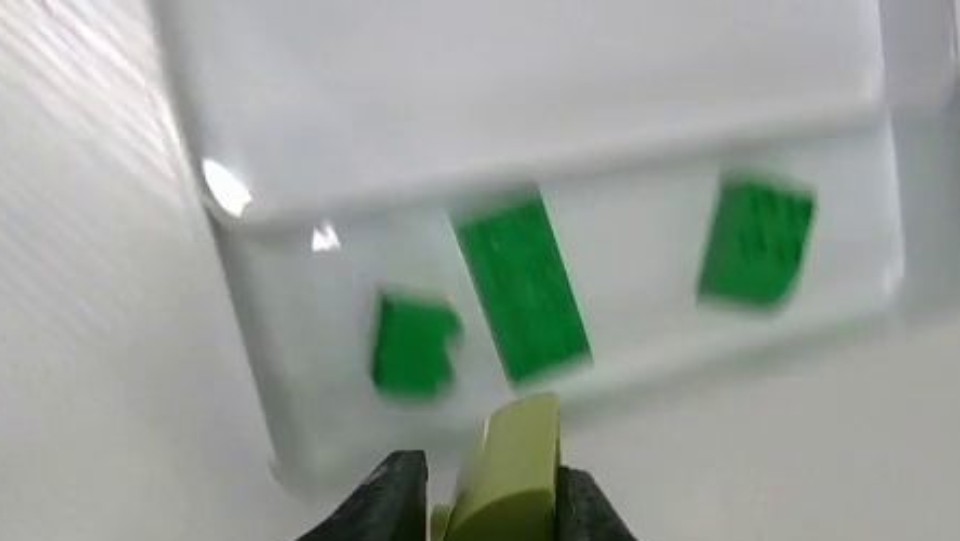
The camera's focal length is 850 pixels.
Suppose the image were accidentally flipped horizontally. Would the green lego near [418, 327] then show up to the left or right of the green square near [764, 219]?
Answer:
right
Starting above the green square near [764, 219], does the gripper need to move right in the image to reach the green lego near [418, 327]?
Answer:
no
